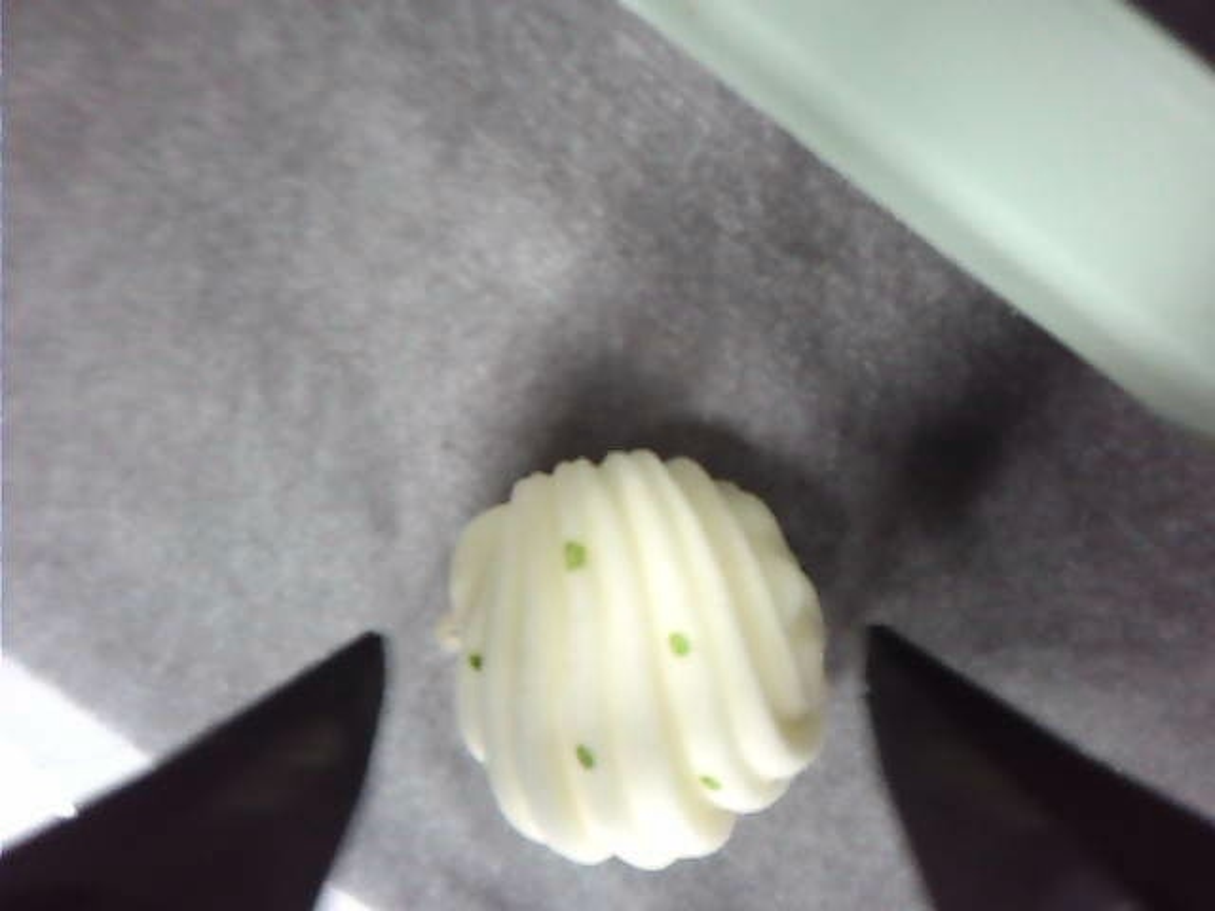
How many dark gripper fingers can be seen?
Two dark gripper fingers can be seen, one on each side.
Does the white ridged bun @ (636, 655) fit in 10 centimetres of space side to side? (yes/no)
Yes.
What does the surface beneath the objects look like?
It is a mottled grey surface with a soft, slightly grainy look.
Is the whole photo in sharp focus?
No, the image is rather soft, and the dark gripper fingers near the bottom are blurry.
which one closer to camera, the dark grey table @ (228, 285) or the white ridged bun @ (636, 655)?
The white ridged bun.
